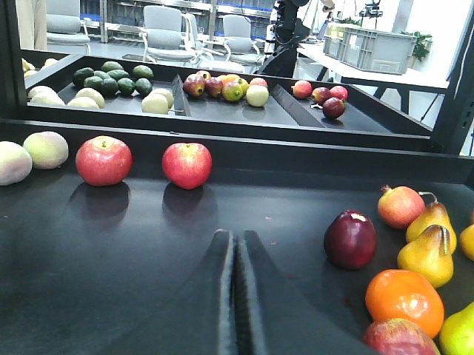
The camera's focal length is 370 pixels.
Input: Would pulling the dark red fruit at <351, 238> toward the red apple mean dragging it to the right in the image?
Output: no
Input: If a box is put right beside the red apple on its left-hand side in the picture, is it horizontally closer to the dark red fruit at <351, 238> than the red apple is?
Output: no
